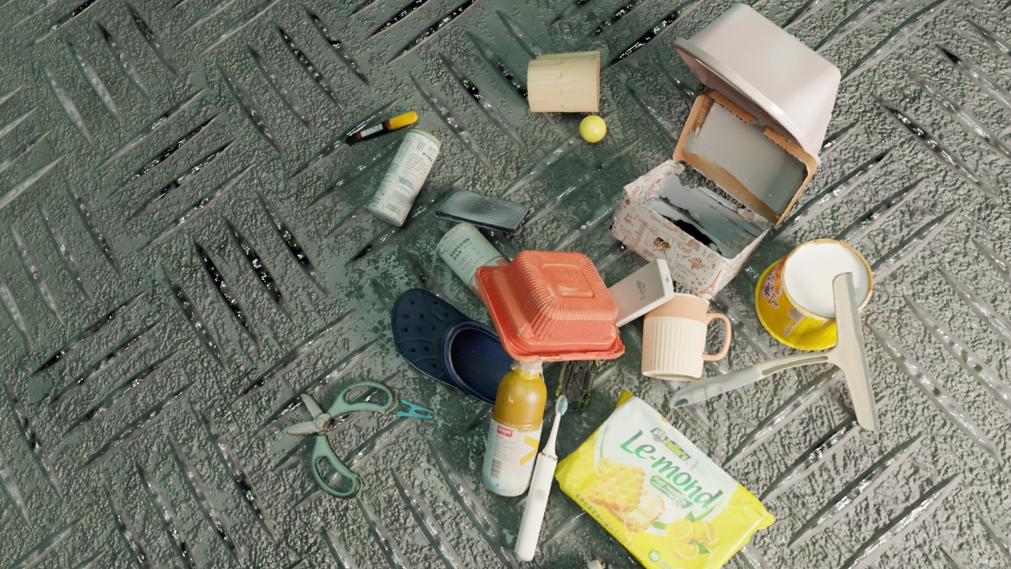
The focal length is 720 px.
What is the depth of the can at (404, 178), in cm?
111.5
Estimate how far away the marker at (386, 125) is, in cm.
117.1
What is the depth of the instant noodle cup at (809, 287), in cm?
94.8
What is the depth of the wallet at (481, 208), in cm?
106.4
